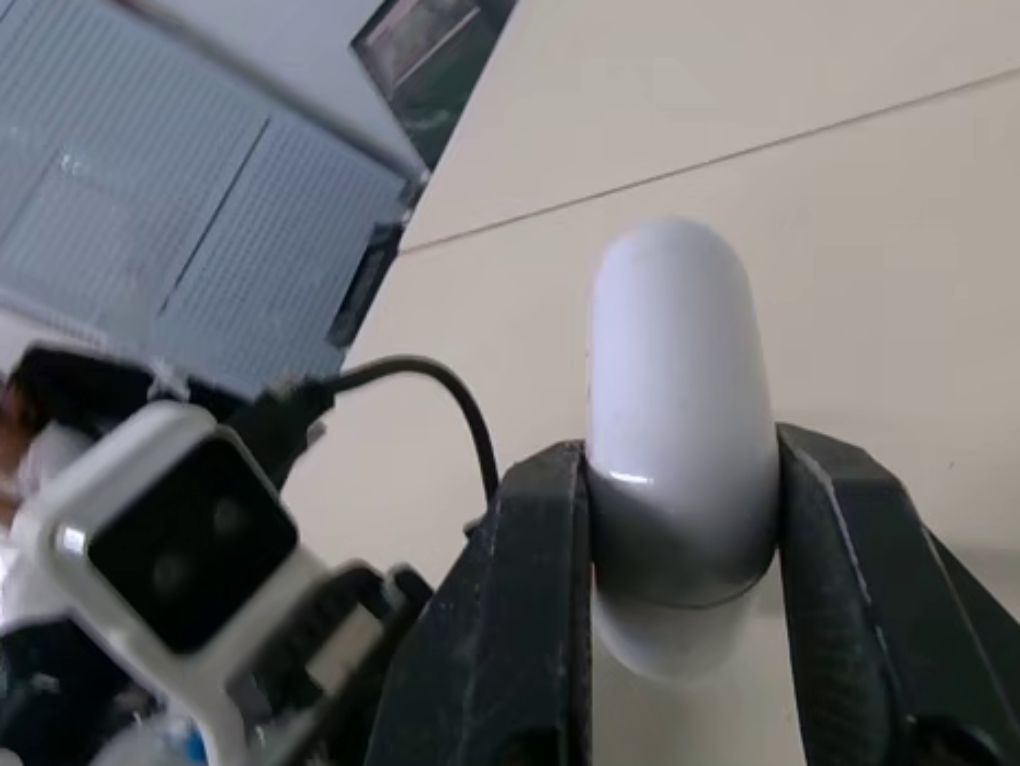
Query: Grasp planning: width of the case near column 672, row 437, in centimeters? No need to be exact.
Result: 2 centimeters
